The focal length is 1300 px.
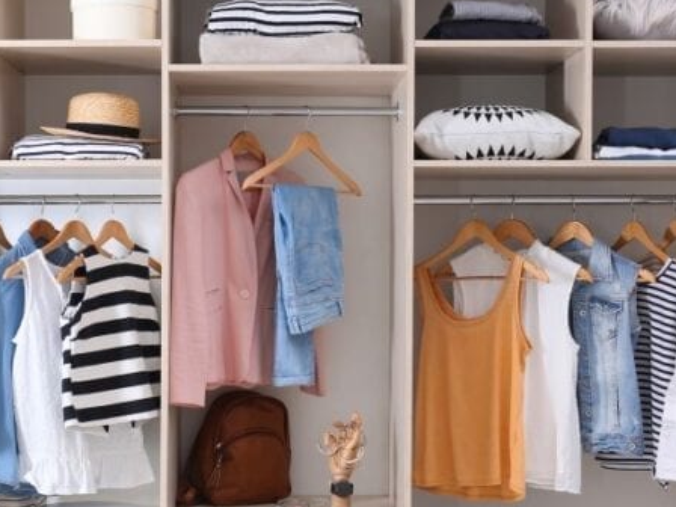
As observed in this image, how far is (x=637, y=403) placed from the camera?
3.45 metres

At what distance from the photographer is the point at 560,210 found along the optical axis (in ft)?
12.6

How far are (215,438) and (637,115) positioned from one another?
5.04 ft

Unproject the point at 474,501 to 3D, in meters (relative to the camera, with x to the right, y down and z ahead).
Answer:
(0.39, 0.71, 3.69)

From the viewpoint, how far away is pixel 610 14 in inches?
135

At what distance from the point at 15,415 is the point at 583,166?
5.26ft

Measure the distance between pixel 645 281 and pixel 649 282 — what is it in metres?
0.01

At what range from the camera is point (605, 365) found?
3.47m

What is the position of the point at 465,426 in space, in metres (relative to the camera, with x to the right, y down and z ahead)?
(0.34, 0.46, 3.47)

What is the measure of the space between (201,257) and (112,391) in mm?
416

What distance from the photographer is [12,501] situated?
139 inches

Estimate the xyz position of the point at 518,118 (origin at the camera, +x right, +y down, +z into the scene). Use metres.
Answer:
(0.46, -0.34, 3.35)

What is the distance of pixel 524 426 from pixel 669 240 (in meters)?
0.68

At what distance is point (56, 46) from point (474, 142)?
1094 mm

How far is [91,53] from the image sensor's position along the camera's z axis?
3451mm

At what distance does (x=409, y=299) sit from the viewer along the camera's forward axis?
133 inches

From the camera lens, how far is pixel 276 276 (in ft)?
11.5

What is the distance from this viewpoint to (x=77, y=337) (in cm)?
330
